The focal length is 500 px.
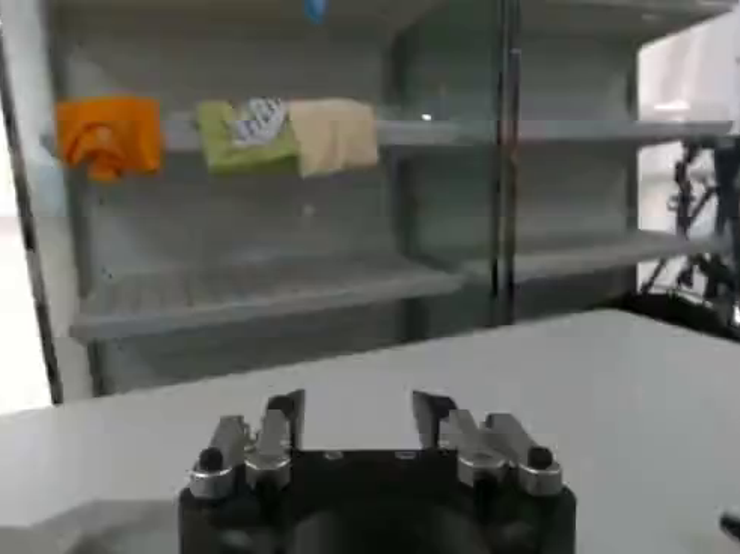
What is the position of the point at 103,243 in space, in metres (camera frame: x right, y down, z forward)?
(-0.708, -0.090, 1.261)

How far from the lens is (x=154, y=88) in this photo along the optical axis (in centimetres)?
128.0

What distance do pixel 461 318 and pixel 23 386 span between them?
1.32 metres

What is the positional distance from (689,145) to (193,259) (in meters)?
1.87

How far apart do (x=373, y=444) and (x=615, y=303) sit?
1.54m

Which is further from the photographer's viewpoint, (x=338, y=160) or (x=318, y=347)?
(x=318, y=347)

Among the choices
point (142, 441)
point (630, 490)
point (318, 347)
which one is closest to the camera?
point (630, 490)

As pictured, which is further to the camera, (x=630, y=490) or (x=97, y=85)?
(x=97, y=85)

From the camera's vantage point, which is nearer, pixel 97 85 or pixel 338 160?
pixel 338 160

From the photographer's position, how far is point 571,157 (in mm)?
1808

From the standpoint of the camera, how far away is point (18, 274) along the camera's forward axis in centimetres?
136.5

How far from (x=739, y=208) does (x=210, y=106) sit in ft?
6.16

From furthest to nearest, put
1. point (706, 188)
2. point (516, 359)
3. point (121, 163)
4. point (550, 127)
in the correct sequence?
point (706, 188) → point (550, 127) → point (121, 163) → point (516, 359)

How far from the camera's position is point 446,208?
1532 millimetres

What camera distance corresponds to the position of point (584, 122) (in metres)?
1.41

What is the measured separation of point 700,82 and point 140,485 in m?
2.67

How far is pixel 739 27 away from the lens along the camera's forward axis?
2281 millimetres

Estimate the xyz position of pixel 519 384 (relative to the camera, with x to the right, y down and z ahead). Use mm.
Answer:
(148, 108, 508)

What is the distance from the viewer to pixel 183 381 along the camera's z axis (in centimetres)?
136.8

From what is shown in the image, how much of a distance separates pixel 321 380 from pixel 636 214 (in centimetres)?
184.0

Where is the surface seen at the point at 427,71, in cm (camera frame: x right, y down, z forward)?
(15.3, -56.3, 138.2)

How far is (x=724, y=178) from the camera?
6.168 feet

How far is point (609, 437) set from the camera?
1.343ft
